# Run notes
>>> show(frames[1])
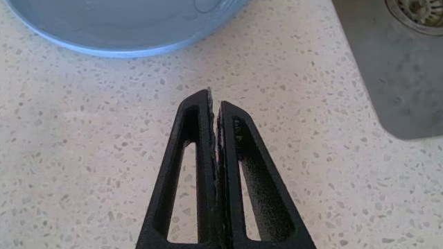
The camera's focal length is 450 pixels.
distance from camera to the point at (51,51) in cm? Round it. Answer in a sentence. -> That's 32 cm.
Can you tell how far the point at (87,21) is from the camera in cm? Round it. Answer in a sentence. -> Its depth is about 33 cm.
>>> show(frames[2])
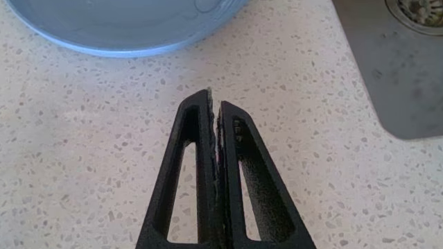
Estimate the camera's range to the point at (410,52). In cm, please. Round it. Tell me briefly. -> About 63 cm from the camera.
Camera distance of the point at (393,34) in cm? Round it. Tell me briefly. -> Maybe 64 cm.
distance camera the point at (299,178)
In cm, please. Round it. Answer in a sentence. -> That's 29 cm.
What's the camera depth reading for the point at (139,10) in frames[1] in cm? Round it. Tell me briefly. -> 34 cm, roughly.
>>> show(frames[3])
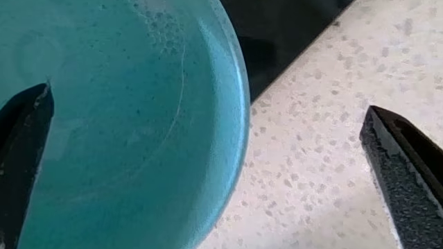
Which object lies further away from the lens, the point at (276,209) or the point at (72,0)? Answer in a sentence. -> My answer is the point at (276,209).
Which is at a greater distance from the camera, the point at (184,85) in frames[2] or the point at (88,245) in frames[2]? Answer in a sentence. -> The more distant is the point at (184,85) in frames[2].
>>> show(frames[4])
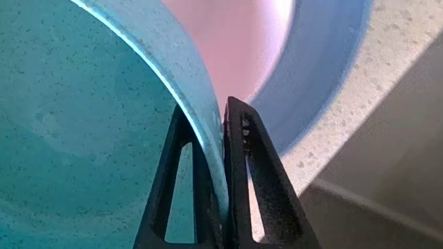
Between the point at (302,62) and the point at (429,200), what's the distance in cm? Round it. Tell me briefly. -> About 50 cm apart.
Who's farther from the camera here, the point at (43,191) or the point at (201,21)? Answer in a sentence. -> It's the point at (201,21).
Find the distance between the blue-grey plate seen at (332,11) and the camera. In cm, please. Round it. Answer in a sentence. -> The camera is 21 cm from the blue-grey plate seen at (332,11).
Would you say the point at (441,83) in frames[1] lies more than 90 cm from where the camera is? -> No.
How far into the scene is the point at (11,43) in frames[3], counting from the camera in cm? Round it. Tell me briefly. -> 14 cm, roughly.
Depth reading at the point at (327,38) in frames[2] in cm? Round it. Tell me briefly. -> Looks like 35 cm.
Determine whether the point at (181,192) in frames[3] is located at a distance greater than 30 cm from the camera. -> No.
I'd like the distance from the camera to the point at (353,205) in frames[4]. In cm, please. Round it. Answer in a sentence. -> The camera is 59 cm from the point at (353,205) in frames[4].
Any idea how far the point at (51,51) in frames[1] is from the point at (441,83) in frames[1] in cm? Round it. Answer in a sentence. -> My estimate is 49 cm.
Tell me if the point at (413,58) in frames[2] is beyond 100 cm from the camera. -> No.
